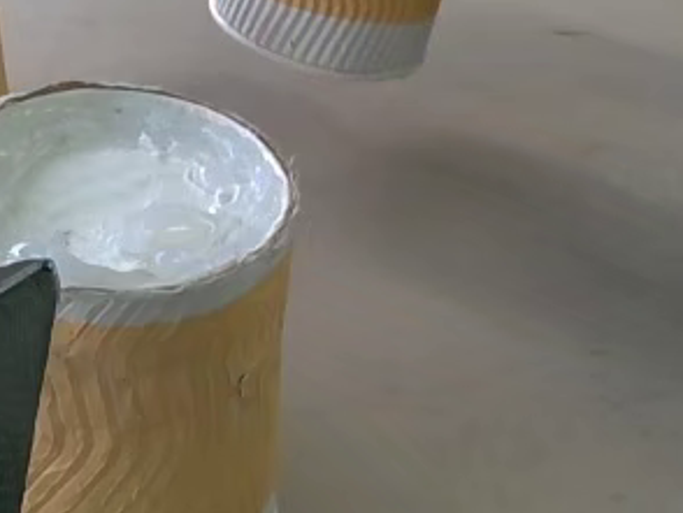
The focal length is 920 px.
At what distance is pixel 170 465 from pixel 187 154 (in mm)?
49

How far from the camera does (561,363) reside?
0.804 ft

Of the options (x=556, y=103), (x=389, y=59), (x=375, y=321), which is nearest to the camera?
(x=375, y=321)

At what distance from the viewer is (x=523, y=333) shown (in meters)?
0.251

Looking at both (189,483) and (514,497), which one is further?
(514,497)

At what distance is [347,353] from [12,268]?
5.61 inches

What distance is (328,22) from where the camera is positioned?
0.935 ft

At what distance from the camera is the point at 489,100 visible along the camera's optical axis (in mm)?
353

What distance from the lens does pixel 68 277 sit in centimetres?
11.8

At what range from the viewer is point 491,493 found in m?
0.206

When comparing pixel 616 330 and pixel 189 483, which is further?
pixel 616 330

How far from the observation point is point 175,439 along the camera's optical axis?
0.447 ft

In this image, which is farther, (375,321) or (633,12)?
(633,12)

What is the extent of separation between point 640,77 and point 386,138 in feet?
0.468

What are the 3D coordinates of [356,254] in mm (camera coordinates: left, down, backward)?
(-4, -1, -262)

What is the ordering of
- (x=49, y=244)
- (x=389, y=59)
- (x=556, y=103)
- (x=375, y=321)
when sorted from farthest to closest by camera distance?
(x=556, y=103)
(x=389, y=59)
(x=375, y=321)
(x=49, y=244)

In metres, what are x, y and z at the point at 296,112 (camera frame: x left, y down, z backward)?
(0.016, -0.050, -0.317)

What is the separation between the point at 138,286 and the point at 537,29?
336mm

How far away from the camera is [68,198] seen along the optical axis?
0.438 feet

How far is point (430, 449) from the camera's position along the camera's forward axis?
0.213 metres

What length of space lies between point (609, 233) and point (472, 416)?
102 millimetres

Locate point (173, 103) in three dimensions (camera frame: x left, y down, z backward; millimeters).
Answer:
(29, -26, -157)

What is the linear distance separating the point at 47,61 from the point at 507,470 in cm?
20.6
